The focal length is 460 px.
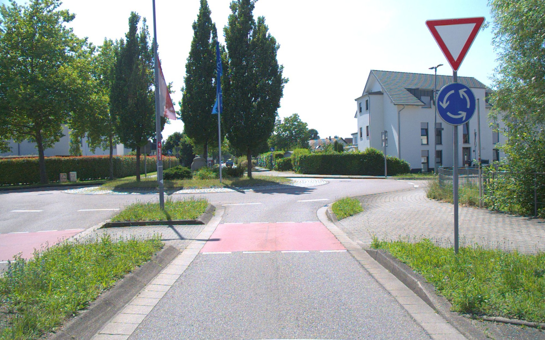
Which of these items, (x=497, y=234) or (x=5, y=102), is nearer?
(x=497, y=234)

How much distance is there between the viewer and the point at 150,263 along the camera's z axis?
22.4 ft

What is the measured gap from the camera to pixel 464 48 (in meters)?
6.34

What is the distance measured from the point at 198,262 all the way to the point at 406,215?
6.83 m

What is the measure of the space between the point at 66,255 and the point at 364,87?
51.4 meters

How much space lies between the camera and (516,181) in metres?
11.5

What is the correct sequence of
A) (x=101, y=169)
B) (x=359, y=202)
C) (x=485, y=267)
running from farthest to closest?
(x=101, y=169)
(x=359, y=202)
(x=485, y=267)

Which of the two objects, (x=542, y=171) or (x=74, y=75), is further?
(x=74, y=75)

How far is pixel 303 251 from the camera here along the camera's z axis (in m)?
8.32

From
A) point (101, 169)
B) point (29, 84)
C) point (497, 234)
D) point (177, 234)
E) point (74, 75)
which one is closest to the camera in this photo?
point (497, 234)

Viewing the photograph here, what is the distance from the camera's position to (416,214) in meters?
12.6

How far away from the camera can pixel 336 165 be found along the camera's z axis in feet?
147

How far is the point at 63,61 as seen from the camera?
38.0 metres

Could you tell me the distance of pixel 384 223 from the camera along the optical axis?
11.4 m

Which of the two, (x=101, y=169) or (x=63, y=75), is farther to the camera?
(x=101, y=169)

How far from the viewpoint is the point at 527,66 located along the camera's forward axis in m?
10.8

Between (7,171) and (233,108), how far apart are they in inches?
1156

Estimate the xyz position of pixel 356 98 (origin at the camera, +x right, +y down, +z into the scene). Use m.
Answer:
(10.09, -8.19, 55.91)

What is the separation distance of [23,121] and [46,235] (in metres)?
35.7

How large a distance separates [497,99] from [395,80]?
41247 millimetres

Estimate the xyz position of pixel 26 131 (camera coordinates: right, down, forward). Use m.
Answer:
(-22.30, -3.28, 42.29)

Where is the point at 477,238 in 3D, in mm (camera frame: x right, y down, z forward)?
(3814, 1222, 8602)

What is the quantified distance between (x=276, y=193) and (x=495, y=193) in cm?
1072
